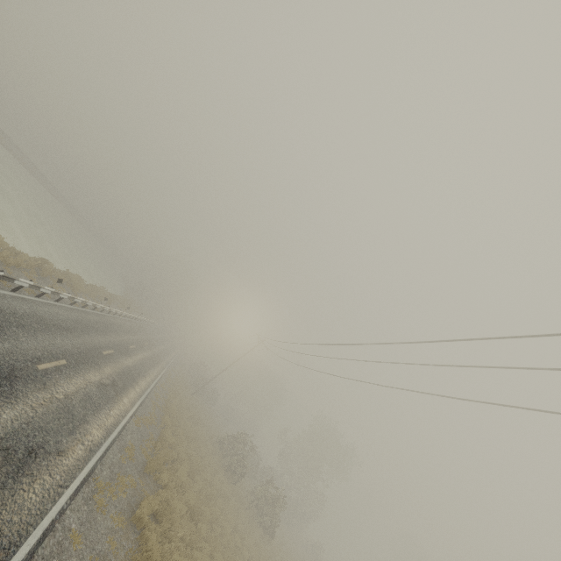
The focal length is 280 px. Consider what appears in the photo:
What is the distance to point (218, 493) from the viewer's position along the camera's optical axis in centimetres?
1884

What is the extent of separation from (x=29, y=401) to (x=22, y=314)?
485cm

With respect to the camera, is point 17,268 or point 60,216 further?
point 60,216

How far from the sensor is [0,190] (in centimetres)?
2386

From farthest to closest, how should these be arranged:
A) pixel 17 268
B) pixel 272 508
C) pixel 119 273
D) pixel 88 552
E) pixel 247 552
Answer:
pixel 119 273 → pixel 272 508 → pixel 247 552 → pixel 17 268 → pixel 88 552

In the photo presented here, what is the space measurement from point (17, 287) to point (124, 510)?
32.9 ft

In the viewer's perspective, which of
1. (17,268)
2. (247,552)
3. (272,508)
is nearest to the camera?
(17,268)

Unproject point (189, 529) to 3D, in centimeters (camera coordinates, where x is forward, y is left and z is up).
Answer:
(1191, 385, -1055)

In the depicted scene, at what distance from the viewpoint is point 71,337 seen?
14.0m

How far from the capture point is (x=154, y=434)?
16.2 m

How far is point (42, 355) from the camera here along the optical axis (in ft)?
34.1

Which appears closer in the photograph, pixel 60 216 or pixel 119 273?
pixel 60 216

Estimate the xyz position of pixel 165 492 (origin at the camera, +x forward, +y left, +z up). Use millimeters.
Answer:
(11898, 4890, -8980)

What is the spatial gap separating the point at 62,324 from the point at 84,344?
1.50 m

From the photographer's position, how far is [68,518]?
23.0ft

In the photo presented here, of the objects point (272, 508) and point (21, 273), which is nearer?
point (21, 273)

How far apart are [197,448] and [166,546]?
12623mm

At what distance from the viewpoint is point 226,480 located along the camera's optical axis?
908 inches

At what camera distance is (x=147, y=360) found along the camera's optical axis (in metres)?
26.4

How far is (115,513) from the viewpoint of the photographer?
28.5ft

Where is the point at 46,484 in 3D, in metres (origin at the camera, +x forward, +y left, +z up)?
(6.84, 5.71, -4.97)
